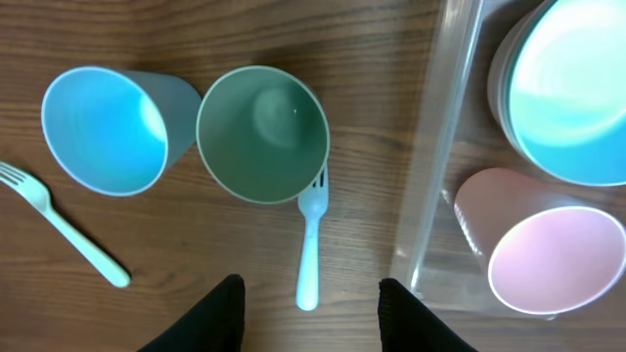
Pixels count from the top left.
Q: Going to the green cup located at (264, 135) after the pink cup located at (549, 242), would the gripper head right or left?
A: Left.
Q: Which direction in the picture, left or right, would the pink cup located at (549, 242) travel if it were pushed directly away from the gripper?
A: Right.
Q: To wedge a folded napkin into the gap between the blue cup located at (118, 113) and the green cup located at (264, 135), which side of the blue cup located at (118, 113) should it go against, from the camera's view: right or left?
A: Right.
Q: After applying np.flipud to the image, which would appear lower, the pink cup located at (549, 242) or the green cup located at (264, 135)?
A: The green cup.
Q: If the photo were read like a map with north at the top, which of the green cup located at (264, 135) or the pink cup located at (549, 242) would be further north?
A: The green cup.
